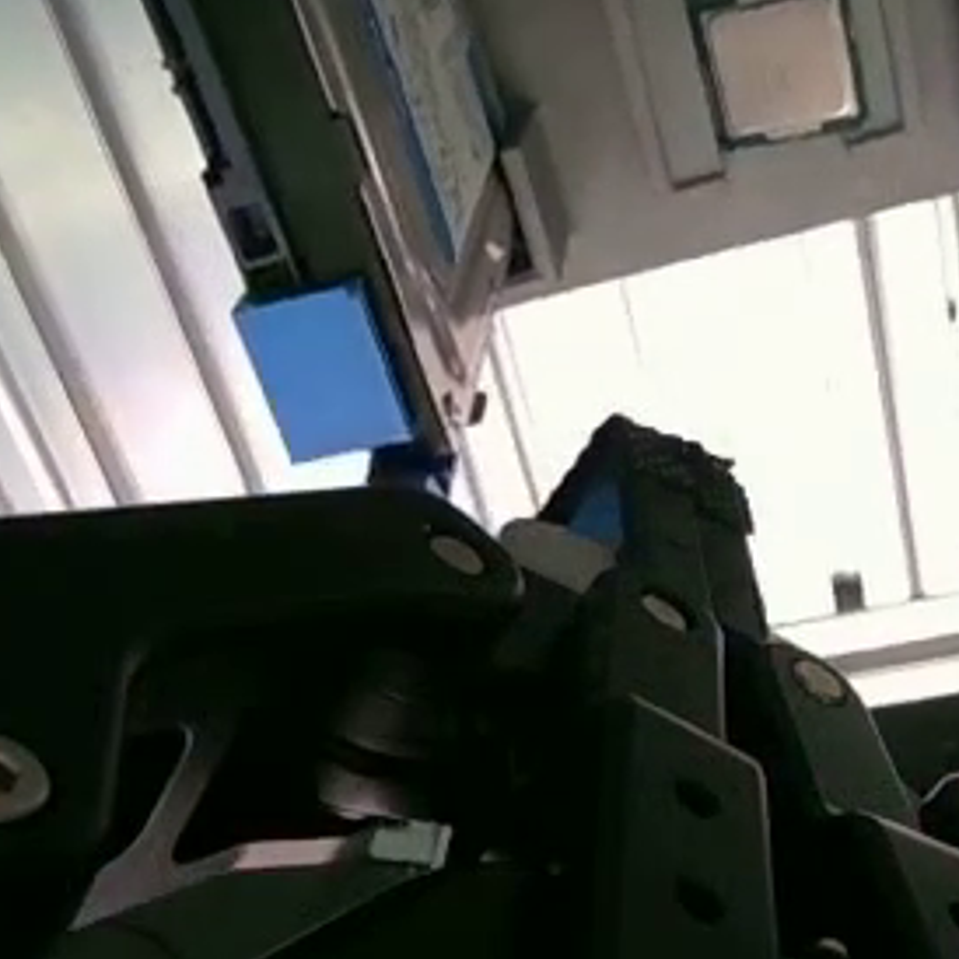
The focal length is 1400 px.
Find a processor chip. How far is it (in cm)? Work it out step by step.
Position in the image: (775, 43)
Endpoints: (713, 77), (849, 47)
Size in pixels = sqrt((849 - 713)**2 + (77 - 47)**2) = 139 px
True size ~ 3.2 cm
Distance from the camera = focal length * true size / size in pixels = 1400 * 3.2 / 139 = 32.2 cm
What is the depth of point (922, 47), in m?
0.322
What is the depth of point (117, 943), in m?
0.084
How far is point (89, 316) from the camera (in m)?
0.379
